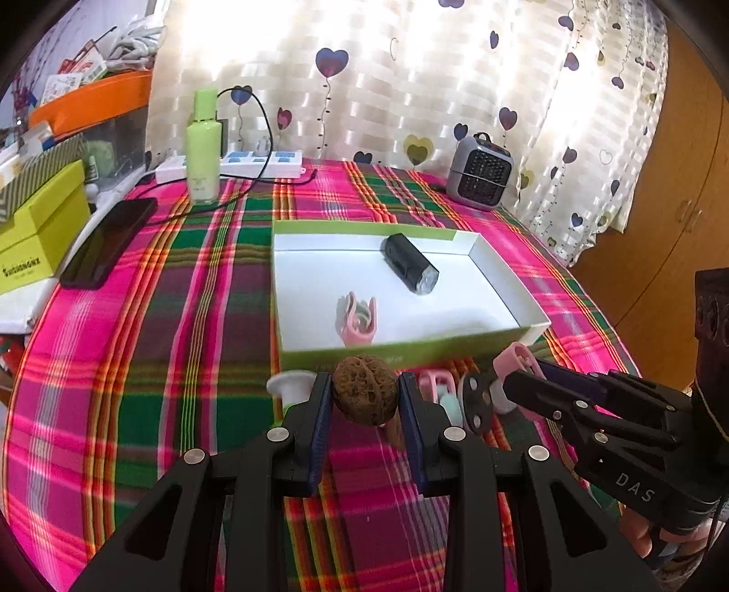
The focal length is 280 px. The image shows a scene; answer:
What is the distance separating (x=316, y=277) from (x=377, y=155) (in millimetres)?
438

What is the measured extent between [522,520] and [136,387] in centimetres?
21.7

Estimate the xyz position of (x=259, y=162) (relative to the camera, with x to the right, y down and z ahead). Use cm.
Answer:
(-16.3, -22.9, 37.4)

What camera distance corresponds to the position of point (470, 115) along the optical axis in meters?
0.51

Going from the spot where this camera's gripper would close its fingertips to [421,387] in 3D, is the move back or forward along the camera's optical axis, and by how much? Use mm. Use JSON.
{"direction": "forward", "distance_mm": 47}

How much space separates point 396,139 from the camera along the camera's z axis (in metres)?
0.54

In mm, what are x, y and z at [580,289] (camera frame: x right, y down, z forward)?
(373, -34, 377)

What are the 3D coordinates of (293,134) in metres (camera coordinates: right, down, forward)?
(-0.144, -0.354, 0.475)

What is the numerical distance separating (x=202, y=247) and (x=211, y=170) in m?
0.12

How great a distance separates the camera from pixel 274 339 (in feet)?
0.64

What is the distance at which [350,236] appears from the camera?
0.28m

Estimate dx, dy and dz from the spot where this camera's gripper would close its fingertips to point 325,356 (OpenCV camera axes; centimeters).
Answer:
(-2.2, -0.7, 3.0)

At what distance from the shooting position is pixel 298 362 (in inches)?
6.17

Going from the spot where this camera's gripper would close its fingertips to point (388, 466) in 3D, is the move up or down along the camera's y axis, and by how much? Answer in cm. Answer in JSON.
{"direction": "down", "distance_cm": 6.0}

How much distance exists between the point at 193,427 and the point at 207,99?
33.4 centimetres

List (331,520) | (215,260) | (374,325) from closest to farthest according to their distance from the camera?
(331,520) < (374,325) < (215,260)

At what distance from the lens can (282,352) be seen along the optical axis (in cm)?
14.8

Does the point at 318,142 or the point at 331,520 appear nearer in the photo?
the point at 331,520

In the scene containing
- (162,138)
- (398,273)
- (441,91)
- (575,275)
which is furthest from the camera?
(575,275)

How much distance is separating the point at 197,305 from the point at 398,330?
166 mm

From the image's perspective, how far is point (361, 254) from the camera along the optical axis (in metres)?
0.29

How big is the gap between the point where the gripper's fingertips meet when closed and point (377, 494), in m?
0.07

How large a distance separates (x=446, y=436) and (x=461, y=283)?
24.0cm

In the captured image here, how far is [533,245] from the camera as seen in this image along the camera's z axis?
0.45 meters

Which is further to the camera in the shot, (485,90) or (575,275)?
(575,275)

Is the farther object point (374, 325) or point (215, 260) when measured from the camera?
point (215, 260)

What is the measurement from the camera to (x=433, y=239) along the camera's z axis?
305 millimetres
